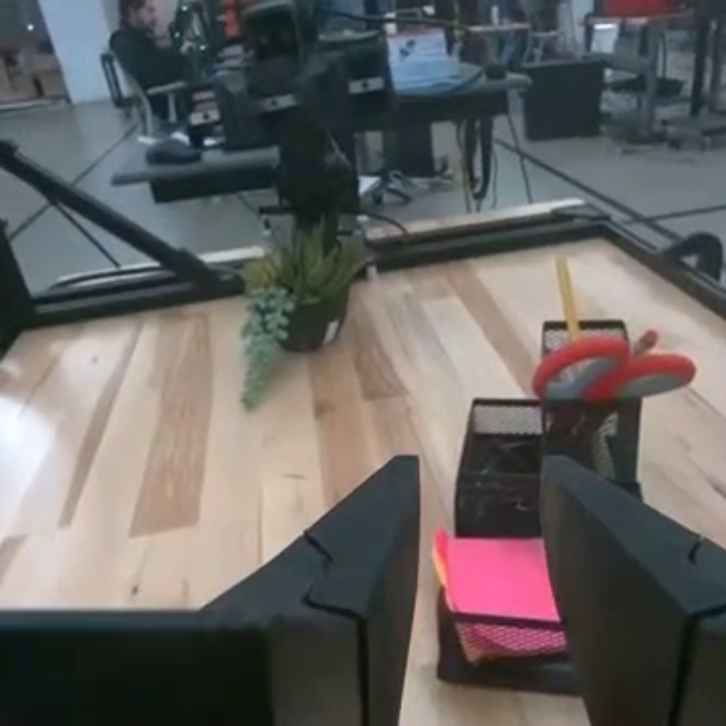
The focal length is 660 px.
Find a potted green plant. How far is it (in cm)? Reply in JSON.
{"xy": [299, 279], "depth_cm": 60.8}
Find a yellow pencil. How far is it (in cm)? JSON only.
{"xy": [571, 323], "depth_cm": 43.3}
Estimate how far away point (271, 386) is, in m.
0.602
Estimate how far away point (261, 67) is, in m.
0.563
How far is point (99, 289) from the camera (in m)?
0.801
